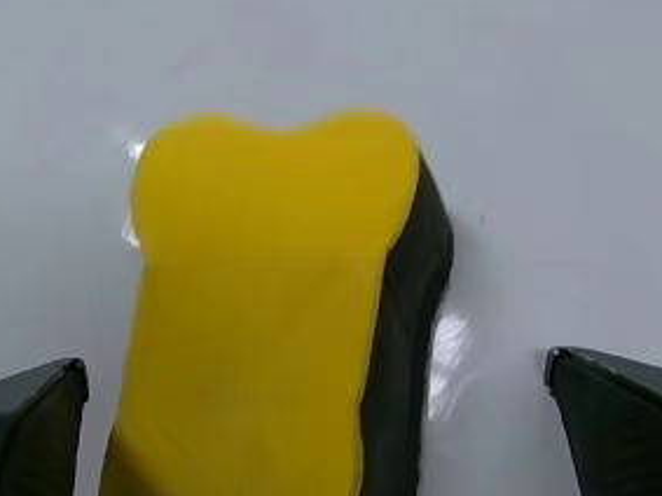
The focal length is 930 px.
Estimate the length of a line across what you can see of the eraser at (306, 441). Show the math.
Real size ~ 3.7 cm
Edge pixels: (118, 413), (419, 459)
Apparent size = sqrt((419 - 118)**2 + (459 - 413)**2) = 304 px
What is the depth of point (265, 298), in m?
0.10
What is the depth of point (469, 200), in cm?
12.3
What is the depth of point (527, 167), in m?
0.12
